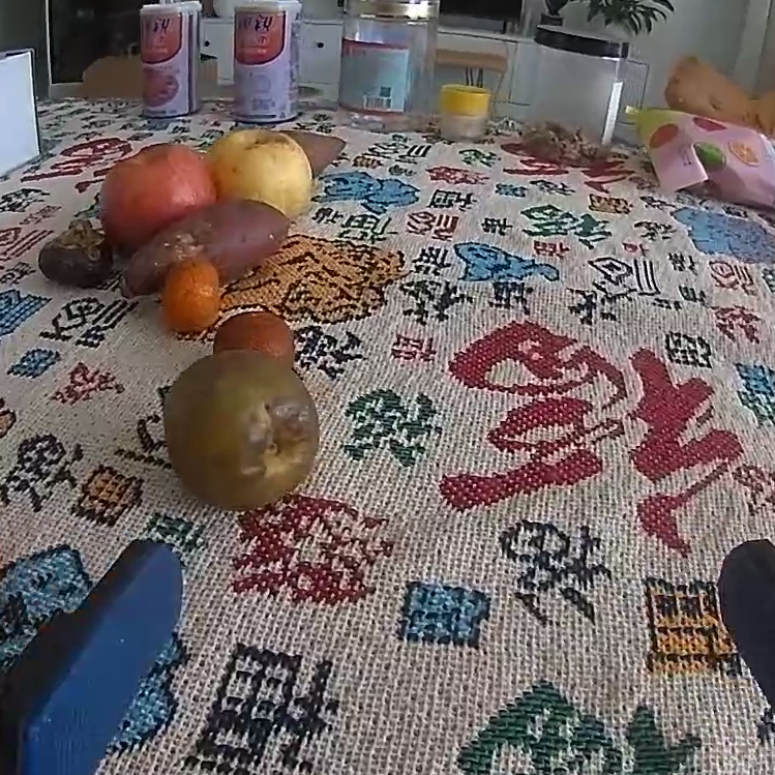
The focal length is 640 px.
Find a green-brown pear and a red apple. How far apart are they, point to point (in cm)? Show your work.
Green-brown pear: at (241, 414), depth ≈ 16.9 cm
Red apple: at (155, 191), depth ≈ 29.2 cm
Difference across the image ≈ 13.5 cm
Depth difference = 29.2 - 16.9 = 12.3 cm
Distance = sqrt(difference across the image^2 + depth difference^2) = sqrt(13.5^2 + 12.3^2) = 18.3 cm
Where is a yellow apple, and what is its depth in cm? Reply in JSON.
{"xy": [262, 169], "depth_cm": 34.0}
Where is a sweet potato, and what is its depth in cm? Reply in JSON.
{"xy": [210, 240], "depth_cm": 28.0}
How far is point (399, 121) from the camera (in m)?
0.56
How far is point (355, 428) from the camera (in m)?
0.23
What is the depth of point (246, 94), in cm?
54.5
